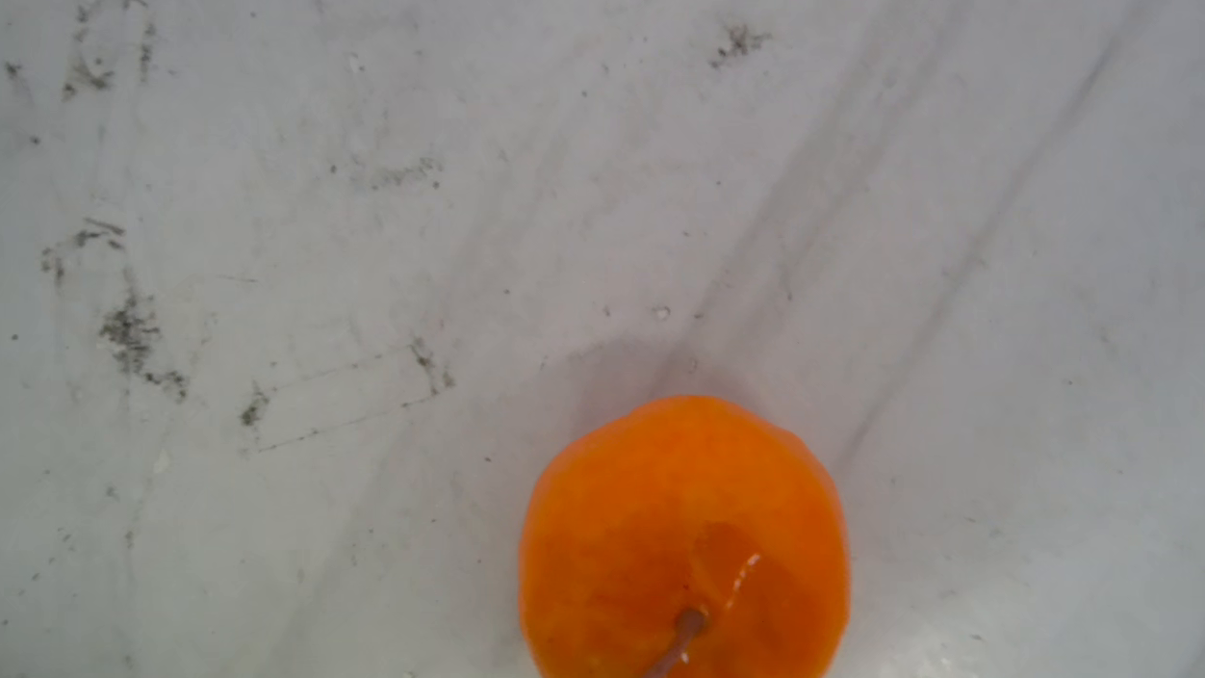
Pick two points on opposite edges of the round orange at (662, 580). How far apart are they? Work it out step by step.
Actual size ≈ 6.0 cm
Edge pixels: (521, 580), (848, 580)
Size in the image = 848 − 521 = 327 px
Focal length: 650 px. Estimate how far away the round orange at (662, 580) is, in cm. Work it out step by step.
Distance = focal length × actual size / size in the image = 650 × 6.0 / 327 = 11.9 cm
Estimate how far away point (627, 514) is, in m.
0.111
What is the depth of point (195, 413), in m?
0.154
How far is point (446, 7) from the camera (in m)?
0.152
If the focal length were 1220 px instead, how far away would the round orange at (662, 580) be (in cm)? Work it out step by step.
Distance = focal length × actual size / size in the image = 1220 × 6.0 / 327 = 22.4 cm
